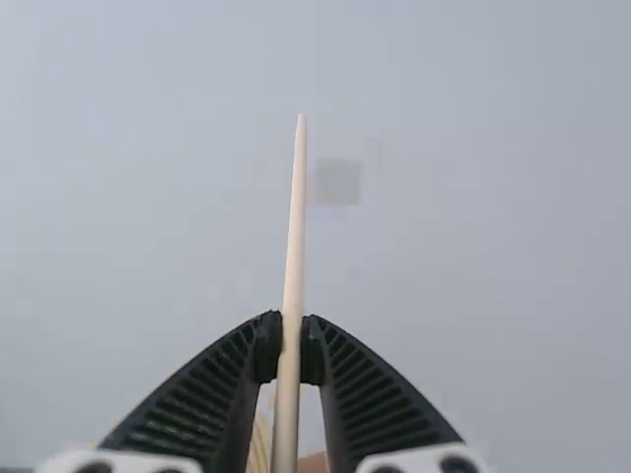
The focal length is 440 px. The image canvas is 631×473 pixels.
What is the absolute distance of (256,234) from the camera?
52.5cm

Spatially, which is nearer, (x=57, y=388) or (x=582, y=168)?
(x=582, y=168)

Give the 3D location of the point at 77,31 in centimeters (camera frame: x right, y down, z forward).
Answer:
(-29.6, -24.6, 53.2)

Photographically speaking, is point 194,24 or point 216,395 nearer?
point 216,395

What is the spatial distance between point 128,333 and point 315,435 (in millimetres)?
257

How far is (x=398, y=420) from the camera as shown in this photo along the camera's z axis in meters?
0.087

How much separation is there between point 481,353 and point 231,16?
0.483m

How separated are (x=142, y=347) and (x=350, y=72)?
412 millimetres

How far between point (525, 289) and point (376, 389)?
457 millimetres

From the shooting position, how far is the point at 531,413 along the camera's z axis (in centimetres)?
50.2

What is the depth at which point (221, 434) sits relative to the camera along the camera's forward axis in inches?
3.28

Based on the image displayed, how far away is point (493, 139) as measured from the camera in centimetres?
49.6

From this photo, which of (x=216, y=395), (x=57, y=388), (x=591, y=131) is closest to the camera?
(x=216, y=395)

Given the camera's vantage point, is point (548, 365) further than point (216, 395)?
Yes

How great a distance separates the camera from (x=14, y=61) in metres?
0.540

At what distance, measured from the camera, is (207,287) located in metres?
0.534

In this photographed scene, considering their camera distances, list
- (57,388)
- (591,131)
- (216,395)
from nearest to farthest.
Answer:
(216,395) → (591,131) → (57,388)

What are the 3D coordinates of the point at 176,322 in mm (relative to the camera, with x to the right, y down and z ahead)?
(-180, 104, 540)

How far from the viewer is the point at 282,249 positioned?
1.714 feet

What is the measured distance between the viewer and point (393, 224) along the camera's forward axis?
51.1 cm

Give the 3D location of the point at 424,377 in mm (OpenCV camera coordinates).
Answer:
(114, 163, 514)

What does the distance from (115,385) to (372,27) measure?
52.6cm

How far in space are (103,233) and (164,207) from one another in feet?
0.274
